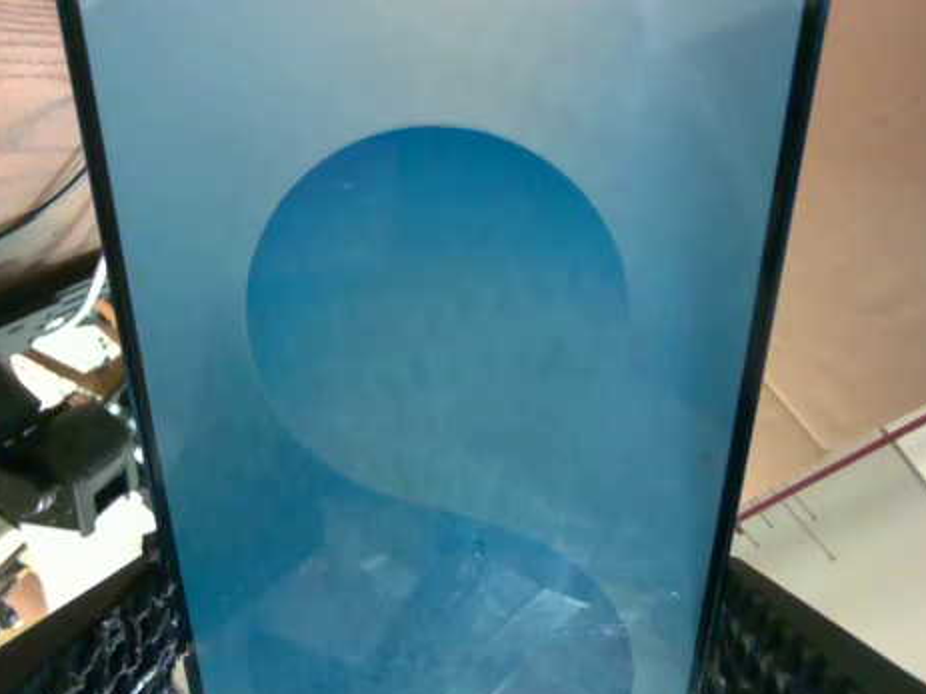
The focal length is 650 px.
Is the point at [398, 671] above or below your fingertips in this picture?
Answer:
below
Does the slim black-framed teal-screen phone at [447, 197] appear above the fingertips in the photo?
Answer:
yes
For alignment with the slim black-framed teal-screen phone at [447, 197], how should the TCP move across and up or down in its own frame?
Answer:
0.1 centimeters to the right / 5.7 centimeters up
